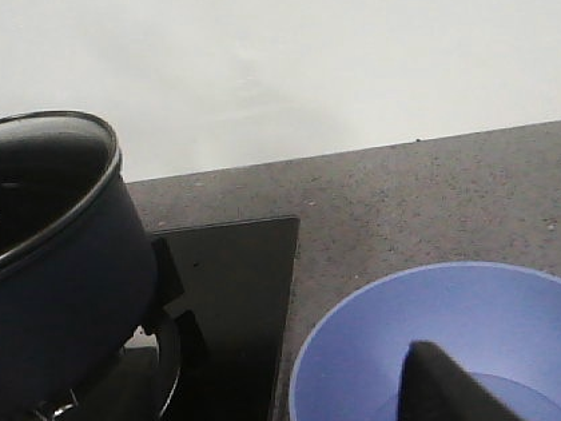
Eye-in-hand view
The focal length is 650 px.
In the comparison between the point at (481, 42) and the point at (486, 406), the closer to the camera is the point at (486, 406).
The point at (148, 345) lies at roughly 17.0 inches from the camera.
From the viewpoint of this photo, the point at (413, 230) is 19.3 inches away.
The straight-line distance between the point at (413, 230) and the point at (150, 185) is 10.8 inches.
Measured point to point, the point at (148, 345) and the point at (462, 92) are 13.5 inches apart.
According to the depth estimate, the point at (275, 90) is 23.0 inches from the camera.
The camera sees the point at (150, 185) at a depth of 25.1 inches.
